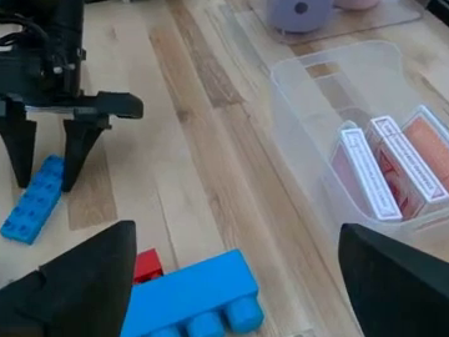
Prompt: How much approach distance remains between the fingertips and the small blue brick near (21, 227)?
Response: Estimated 9.2 in.

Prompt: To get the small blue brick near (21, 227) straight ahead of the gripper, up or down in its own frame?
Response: The gripper should go down.

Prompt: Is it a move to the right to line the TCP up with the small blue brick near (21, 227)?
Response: nope

